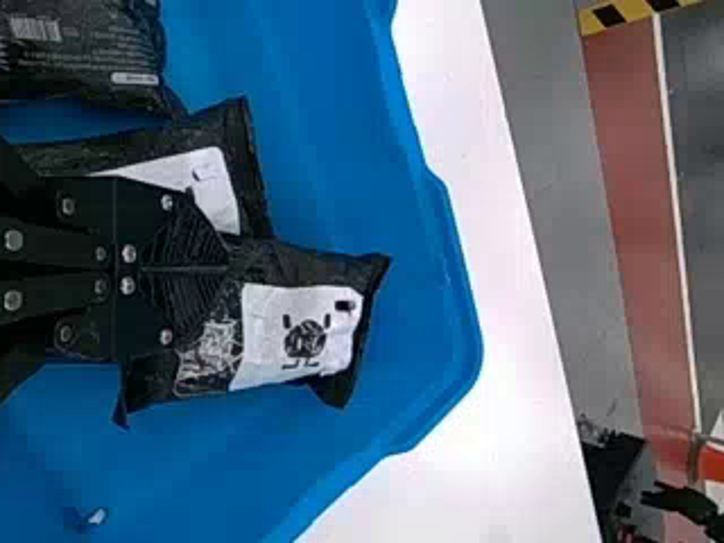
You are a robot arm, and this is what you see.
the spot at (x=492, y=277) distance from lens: 16.3 inches
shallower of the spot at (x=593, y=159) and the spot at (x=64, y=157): the spot at (x=64, y=157)
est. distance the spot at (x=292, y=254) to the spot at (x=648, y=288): 115.0 inches
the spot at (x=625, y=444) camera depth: 73.0 inches
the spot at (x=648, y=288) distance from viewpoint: 104.8 inches
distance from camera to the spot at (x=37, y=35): 6.8 inches
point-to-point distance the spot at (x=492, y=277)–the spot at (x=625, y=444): 72.1 inches
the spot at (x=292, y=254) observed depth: 9.6 inches
